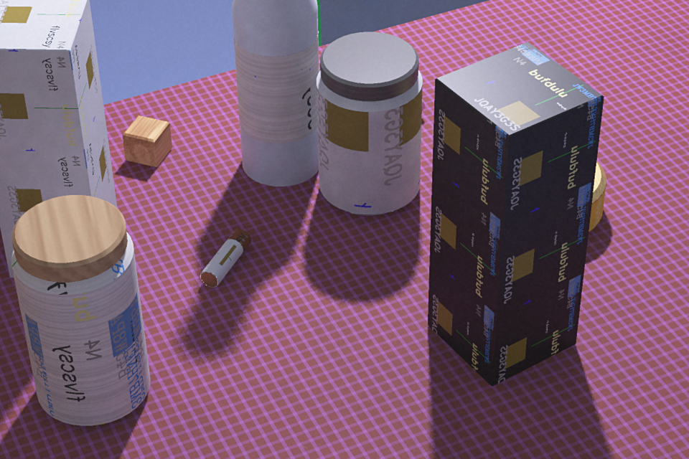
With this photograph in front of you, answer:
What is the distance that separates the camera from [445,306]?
1020mm

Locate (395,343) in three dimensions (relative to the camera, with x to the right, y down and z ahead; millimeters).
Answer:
(33, 75, 1039)

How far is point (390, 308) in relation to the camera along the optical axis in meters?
1.065

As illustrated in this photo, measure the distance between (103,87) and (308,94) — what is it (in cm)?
139.7

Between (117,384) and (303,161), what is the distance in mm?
269

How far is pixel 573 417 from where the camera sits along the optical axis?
98.5 cm

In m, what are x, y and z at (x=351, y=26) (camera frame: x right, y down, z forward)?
(0.011, -0.337, 2.604)

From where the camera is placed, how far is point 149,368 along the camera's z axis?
1023 mm

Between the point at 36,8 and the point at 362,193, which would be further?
the point at 362,193

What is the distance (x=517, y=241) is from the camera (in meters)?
0.937

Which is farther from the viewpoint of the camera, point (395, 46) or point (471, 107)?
point (395, 46)

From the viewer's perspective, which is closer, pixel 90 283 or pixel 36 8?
pixel 90 283

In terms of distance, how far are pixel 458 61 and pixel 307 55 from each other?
0.223 m

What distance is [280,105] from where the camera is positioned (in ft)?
3.681

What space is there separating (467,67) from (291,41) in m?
0.196

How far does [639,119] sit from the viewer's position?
1.229 metres

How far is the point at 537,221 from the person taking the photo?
0.938 metres
